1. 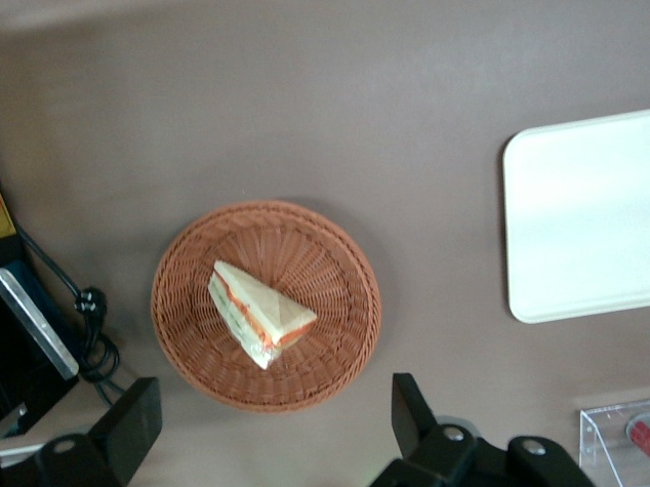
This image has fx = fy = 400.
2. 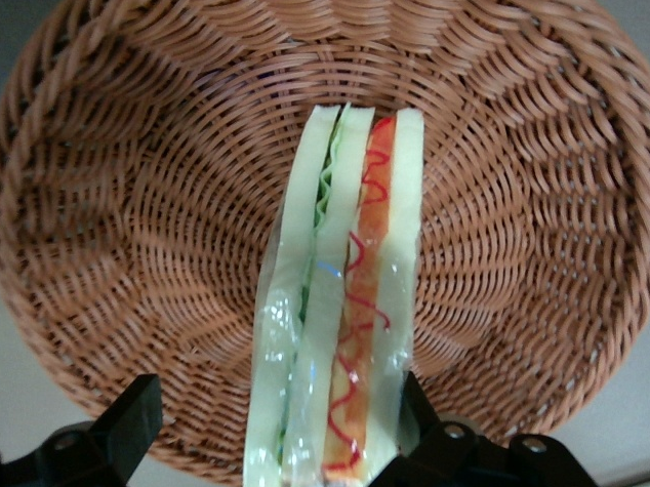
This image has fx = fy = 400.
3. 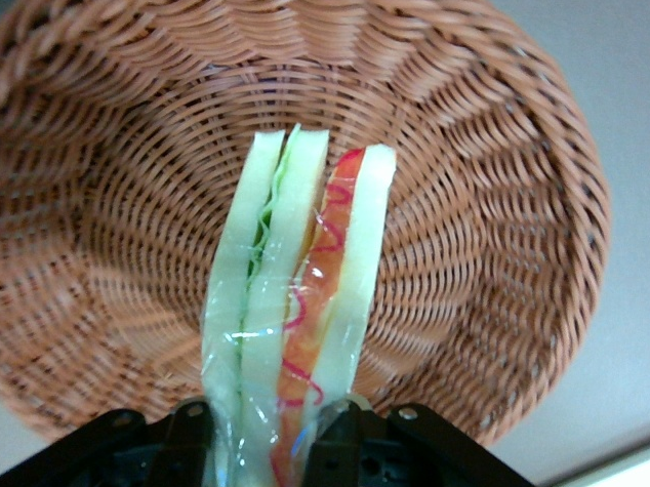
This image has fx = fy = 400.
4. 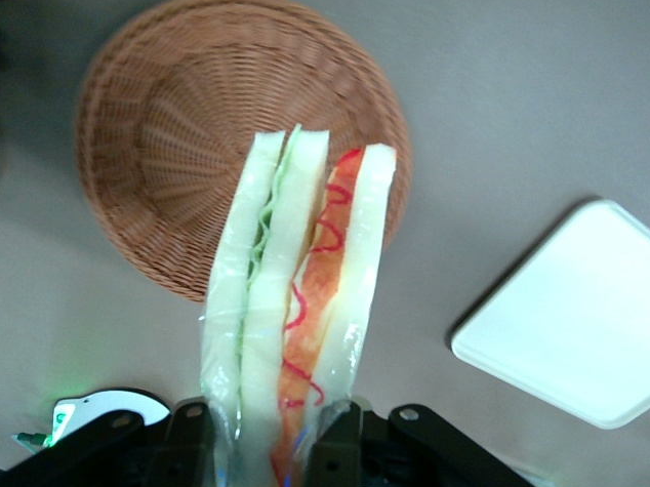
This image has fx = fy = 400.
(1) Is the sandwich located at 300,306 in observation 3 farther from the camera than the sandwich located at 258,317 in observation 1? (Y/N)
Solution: N.
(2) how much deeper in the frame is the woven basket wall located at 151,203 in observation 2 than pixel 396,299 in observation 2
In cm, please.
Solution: Approximately 6.1 centimeters.
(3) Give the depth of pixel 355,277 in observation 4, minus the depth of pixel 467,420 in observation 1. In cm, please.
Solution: -48.9 centimeters.
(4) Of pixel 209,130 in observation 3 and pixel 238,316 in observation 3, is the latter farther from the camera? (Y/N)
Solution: N.
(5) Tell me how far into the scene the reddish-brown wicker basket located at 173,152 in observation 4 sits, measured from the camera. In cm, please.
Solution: Approximately 38.0 centimeters.
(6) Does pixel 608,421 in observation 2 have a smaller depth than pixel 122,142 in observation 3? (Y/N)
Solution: N.
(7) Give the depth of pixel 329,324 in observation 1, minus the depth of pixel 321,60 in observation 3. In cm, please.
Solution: 38.4 centimeters.
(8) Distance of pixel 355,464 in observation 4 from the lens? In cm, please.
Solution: Approximately 8.5 centimeters.
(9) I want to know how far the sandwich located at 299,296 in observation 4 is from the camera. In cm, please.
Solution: Approximately 11.9 centimeters.
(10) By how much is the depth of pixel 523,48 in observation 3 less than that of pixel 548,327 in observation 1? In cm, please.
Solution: 43.8 centimeters.
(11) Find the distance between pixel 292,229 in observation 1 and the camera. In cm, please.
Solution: Approximately 51.5 centimeters.
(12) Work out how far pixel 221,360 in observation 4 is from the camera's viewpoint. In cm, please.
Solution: Approximately 11.7 centimeters.
